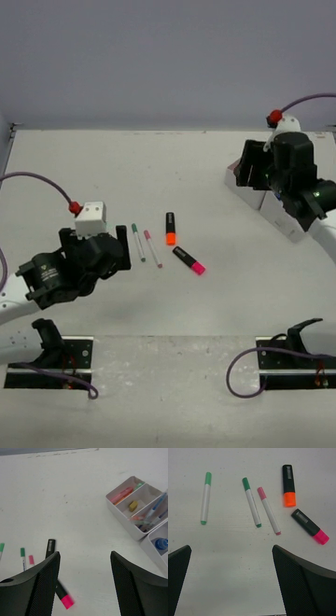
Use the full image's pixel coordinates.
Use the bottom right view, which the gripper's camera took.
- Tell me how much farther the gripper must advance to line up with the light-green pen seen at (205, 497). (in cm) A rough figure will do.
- 19 centimeters
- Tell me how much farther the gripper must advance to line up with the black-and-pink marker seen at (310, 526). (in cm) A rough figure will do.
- 14 centimeters
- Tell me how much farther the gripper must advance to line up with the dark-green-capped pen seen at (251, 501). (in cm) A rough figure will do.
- 19 centimeters
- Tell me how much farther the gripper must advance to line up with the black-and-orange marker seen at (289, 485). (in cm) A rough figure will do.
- 22 centimeters
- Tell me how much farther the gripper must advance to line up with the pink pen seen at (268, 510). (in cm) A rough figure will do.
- 17 centimeters
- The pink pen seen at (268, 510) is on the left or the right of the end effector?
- right
